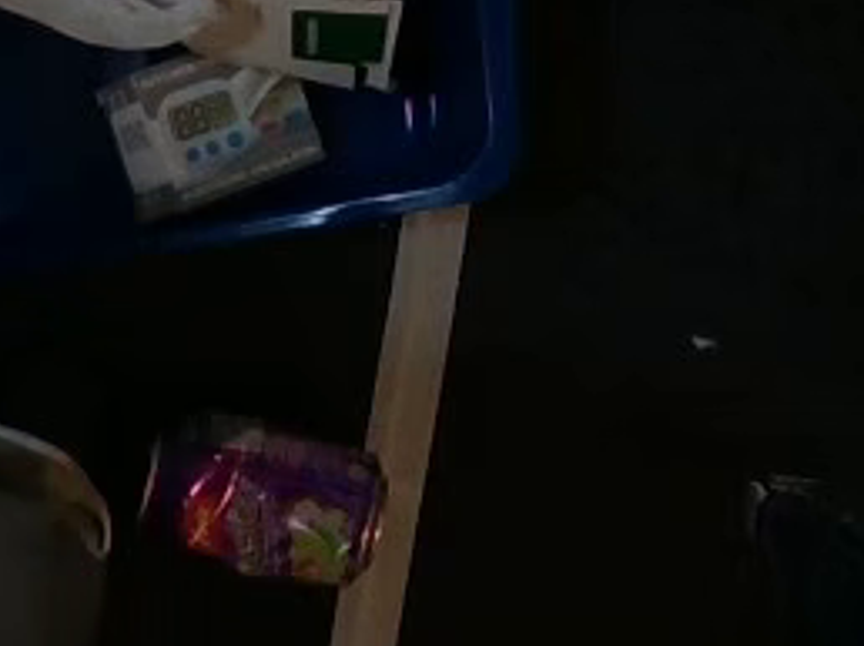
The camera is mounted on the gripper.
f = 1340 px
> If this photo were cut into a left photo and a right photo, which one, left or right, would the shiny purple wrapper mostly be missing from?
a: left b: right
b
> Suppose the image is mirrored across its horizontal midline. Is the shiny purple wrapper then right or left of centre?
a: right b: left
b
